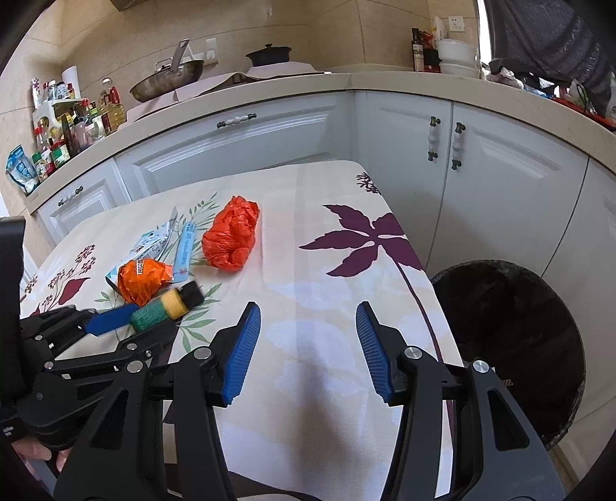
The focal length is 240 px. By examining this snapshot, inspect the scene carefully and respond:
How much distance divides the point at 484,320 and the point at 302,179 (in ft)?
1.210

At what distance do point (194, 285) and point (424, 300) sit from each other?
0.180m

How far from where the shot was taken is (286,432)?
10.3 cm

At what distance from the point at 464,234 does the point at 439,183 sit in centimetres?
15.1

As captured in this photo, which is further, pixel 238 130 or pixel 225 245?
pixel 238 130

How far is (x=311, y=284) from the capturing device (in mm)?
189

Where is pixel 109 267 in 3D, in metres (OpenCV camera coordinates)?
(-0.279, 0.026, 0.244)

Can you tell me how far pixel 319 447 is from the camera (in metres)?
0.095

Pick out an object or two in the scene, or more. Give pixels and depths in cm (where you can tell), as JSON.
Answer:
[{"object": "cream cloth", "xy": [327, 328], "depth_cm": 15.7}, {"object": "wall socket", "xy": [458, 24]}]

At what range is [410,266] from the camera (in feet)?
0.618

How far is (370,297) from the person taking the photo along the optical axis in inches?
6.74

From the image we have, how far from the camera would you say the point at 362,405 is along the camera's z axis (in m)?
0.112

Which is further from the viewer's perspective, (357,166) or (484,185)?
(484,185)

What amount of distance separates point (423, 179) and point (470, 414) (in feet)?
2.174

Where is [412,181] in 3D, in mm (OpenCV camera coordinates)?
(308, -199, 639)

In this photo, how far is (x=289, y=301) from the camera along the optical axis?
0.179m

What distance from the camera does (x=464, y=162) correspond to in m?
0.446
